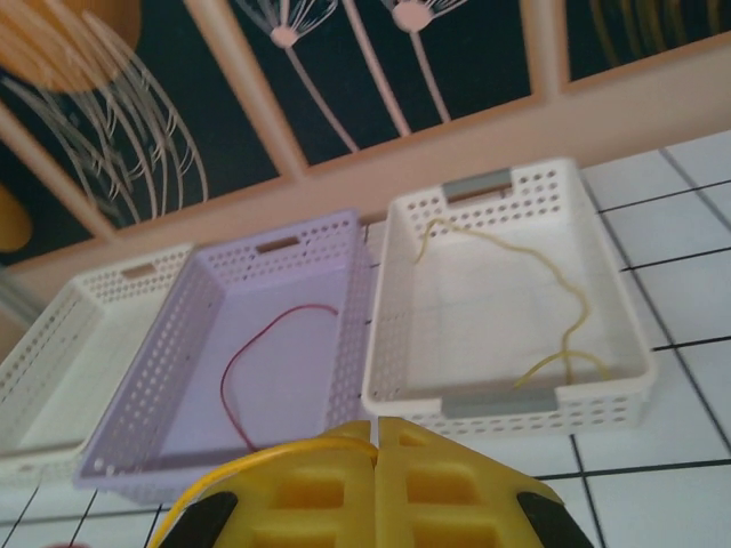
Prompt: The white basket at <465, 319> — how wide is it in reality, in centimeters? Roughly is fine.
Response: About 21 centimeters, judging by the image.

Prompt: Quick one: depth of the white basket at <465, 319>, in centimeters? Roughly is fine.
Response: It's 48 centimeters away.

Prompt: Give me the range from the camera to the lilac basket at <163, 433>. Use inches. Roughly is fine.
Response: It's roughly 20 inches from the lens.

